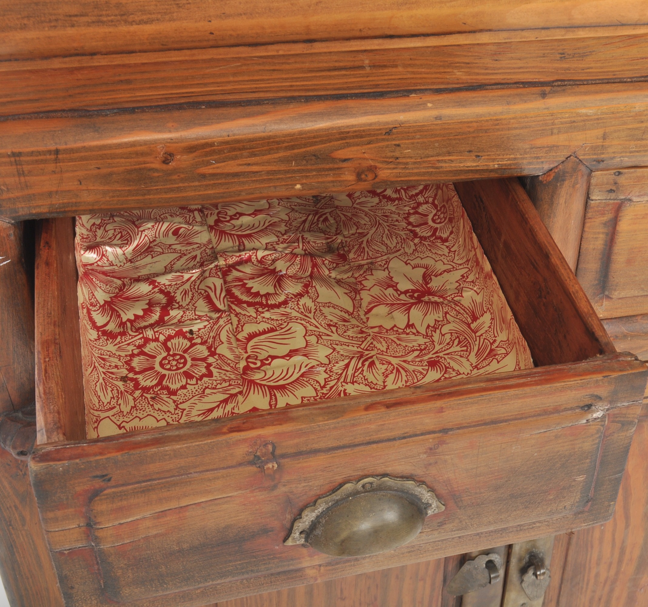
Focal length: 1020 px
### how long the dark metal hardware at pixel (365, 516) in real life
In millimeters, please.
I'd put the dark metal hardware at pixel (365, 516) at 89 mm.

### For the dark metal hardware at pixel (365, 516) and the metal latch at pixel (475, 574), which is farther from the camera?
The metal latch is the more distant one.

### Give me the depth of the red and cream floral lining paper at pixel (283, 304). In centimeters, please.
Estimated at 73.4 cm.

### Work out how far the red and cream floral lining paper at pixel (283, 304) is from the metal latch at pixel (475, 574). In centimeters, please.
Around 26.3 cm, point to point.

